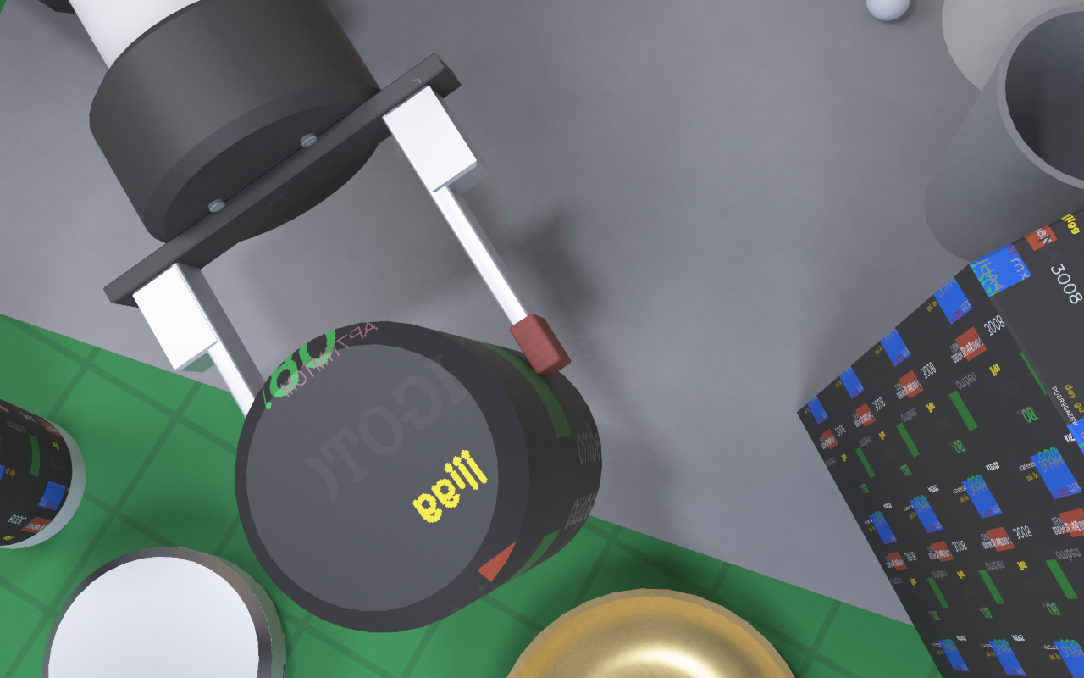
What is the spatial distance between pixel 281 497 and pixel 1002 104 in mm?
279

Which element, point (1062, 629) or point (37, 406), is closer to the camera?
point (1062, 629)

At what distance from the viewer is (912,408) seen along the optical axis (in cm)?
37.7

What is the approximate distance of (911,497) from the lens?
0.414m

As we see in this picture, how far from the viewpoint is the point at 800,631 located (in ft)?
1.573

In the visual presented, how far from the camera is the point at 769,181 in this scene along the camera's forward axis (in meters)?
0.524

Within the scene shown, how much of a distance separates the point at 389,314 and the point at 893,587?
0.770ft

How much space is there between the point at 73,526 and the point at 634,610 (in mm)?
229

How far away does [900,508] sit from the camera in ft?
1.413

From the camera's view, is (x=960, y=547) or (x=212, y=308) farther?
(x=960, y=547)

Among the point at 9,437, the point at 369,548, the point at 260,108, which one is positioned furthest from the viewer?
the point at 9,437

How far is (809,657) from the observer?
1.565 feet

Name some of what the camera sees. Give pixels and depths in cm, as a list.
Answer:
- jar (410, 473): 27.9 cm

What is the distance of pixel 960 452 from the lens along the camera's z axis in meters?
0.358

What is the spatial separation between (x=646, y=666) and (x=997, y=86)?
251mm

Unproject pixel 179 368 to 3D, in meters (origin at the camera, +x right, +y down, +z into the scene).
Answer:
(-0.108, 0.009, 0.359)

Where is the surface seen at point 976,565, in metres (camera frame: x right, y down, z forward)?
(0.140, 0.073, 0.386)

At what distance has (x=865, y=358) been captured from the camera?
397mm
